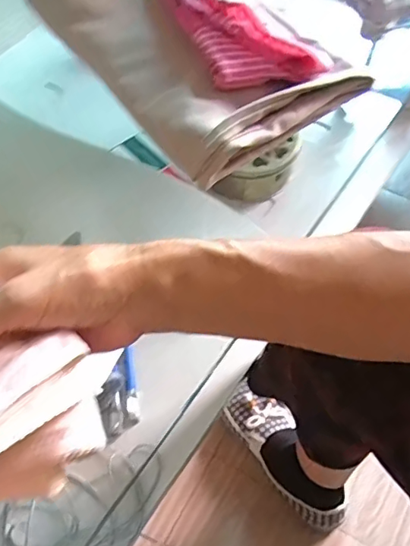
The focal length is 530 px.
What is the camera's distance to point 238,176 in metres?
0.722

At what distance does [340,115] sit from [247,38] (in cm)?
66.1

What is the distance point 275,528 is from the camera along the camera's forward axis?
720 millimetres

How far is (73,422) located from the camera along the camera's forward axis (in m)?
0.272

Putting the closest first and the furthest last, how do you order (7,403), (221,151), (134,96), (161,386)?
(7,403), (221,151), (134,96), (161,386)

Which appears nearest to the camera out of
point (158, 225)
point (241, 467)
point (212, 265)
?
point (212, 265)

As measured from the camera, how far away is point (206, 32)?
45.7cm

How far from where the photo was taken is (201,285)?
0.964ft

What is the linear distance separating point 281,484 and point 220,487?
0.096 meters

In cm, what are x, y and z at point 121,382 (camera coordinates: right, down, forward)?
(-8.3, 11.0, 52.1)

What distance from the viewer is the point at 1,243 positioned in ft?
2.025

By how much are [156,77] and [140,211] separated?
23.0cm

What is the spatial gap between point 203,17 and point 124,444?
0.391m

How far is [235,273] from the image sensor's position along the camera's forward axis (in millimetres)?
294

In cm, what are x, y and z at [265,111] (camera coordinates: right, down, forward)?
(4.9, -13.2, 44.6)

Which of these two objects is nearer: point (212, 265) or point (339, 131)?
point (212, 265)

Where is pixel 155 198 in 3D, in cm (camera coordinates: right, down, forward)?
(-6.3, -9.5, 67.7)

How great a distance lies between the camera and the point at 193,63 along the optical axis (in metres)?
0.493

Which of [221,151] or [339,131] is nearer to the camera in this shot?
[221,151]

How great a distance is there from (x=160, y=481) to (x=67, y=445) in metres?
0.252

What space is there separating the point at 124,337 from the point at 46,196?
1.416 ft

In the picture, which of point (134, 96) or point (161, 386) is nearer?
point (134, 96)

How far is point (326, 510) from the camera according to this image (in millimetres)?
663
